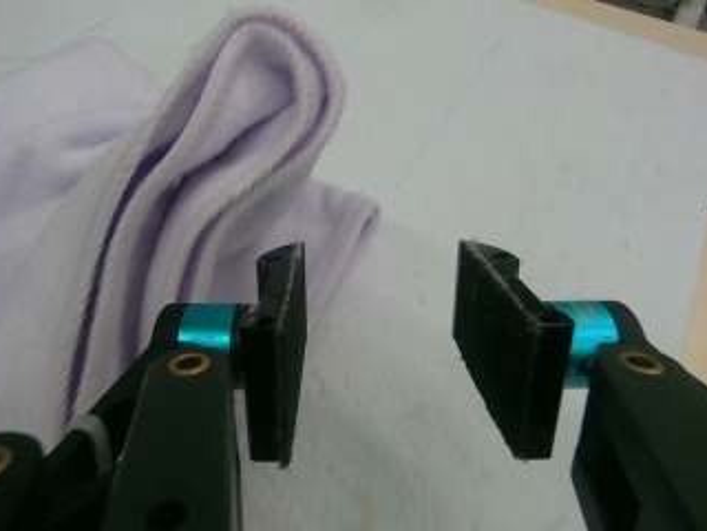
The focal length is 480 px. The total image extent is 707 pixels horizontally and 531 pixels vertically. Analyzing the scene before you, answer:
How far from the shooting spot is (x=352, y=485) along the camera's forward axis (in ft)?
0.46

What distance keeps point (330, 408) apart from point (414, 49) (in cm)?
21.0

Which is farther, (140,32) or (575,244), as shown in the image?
(140,32)

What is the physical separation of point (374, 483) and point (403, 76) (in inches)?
7.99

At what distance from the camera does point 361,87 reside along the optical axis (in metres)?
0.25

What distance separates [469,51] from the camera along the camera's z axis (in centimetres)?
27.4

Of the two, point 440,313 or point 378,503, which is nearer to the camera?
point 378,503

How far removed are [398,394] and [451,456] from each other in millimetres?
24

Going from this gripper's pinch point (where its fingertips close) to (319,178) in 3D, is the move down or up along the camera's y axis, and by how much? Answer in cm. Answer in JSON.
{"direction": "up", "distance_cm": 4.7}

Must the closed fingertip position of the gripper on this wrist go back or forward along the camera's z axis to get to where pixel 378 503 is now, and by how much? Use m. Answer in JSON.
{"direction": "forward", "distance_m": 0.026}

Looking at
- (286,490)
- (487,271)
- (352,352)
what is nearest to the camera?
(487,271)

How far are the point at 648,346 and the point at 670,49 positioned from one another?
29.0 centimetres

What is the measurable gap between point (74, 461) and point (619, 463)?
0.240 ft

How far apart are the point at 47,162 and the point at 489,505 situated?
20.5 centimetres

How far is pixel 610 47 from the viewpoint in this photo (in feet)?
0.94

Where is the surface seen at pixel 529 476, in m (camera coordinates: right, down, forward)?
(0.053, 0.064, 0.146)

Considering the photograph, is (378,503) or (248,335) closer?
(248,335)

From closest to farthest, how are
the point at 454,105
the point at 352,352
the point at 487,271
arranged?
the point at 487,271, the point at 352,352, the point at 454,105

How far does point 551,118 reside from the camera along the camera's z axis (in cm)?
24.6

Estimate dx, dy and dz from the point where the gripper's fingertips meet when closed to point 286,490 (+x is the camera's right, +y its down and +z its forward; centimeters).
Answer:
(-2.4, 5.7, 2.6)

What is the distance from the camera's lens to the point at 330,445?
0.481ft

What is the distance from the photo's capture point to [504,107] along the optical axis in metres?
0.25

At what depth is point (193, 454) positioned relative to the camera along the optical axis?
0.05m

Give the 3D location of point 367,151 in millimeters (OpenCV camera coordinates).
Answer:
(6, -53, 222)

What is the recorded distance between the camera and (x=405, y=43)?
276 millimetres

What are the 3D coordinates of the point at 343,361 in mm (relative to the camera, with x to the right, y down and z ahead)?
(-4, 33, 162)

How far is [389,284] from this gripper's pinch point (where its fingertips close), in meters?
0.07
